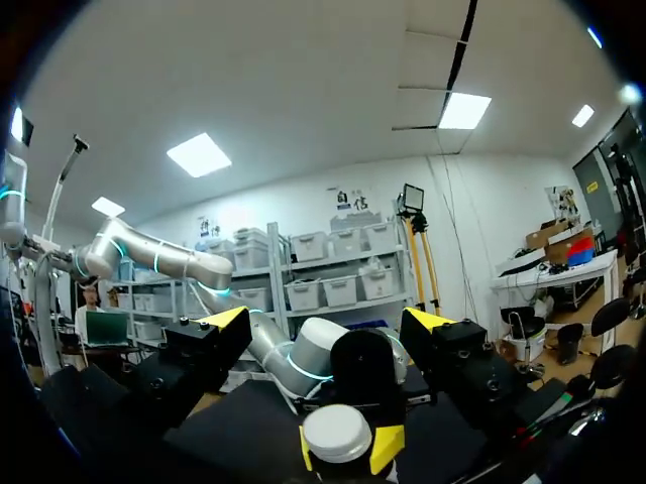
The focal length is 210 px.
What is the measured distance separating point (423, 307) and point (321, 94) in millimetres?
1973

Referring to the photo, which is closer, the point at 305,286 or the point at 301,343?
the point at 301,343

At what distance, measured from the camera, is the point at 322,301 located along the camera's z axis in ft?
5.681

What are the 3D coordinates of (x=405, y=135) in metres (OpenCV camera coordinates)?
(0.887, -1.171, 2.130)

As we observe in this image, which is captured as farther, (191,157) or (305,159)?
(305,159)

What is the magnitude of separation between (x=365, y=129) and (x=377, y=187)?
73.4 cm

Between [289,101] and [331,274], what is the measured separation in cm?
170.9

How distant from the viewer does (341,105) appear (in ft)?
5.485

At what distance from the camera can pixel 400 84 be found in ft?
4.760

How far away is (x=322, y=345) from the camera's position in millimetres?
327

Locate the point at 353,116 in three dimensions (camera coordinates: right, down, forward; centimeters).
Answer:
(25.2, -118.1, 182.5)

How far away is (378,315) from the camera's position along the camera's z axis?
2046 millimetres

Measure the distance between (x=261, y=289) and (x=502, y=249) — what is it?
2.828m

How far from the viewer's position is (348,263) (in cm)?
213.4

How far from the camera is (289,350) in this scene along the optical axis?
0.373 metres

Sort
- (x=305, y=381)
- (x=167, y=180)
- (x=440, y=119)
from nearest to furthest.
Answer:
1. (x=305, y=381)
2. (x=440, y=119)
3. (x=167, y=180)

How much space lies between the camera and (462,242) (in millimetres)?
2150
